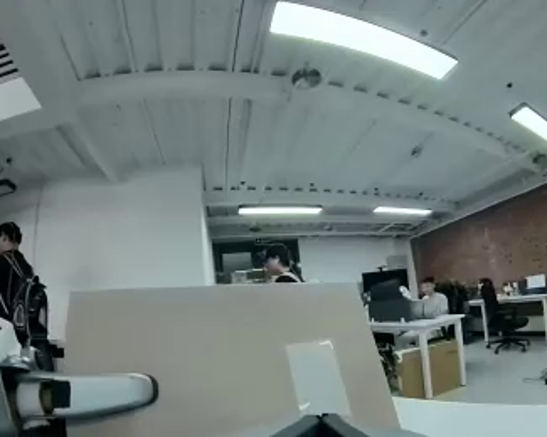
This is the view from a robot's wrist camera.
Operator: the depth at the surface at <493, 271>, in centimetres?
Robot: 340.1 centimetres.
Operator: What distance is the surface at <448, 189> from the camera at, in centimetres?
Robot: 406.0 centimetres.
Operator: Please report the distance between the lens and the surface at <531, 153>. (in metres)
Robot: 2.592 metres.
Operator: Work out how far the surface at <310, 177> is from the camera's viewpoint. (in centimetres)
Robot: 364.3 centimetres.
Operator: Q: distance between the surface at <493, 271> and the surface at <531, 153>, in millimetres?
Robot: 2110 millimetres.
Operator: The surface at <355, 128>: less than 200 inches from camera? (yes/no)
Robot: Yes.
